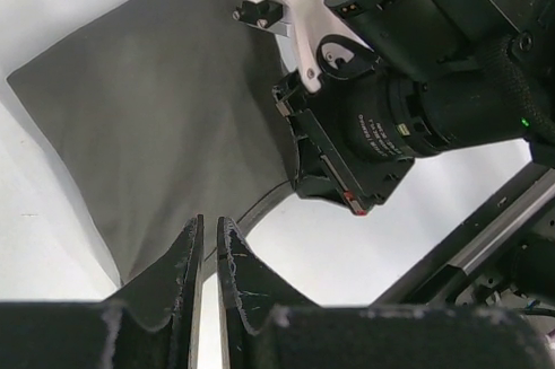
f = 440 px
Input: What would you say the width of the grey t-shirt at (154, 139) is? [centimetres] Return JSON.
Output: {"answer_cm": 16.8}
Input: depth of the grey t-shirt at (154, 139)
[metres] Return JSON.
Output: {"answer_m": 0.306}
